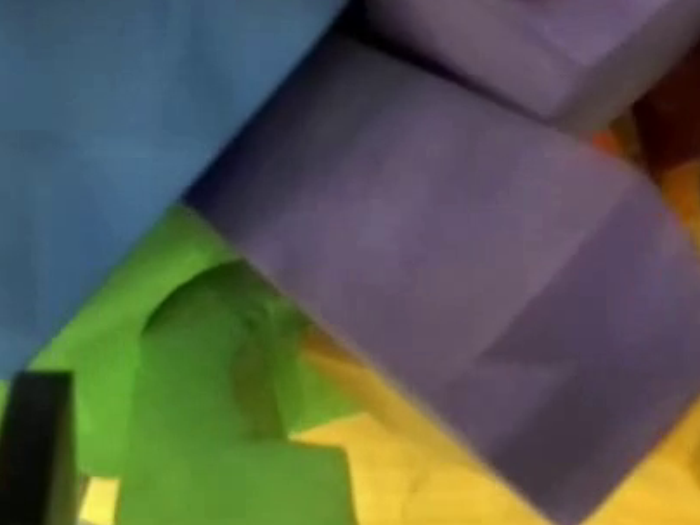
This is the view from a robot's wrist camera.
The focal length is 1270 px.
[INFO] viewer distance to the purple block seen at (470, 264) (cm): 16
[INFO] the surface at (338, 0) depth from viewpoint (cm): 17
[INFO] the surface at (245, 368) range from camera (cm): 22
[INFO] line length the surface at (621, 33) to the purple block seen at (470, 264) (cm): 3
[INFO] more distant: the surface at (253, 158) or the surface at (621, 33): surface at (253, 158)
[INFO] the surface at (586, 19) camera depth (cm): 15
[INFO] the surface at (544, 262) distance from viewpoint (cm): 15
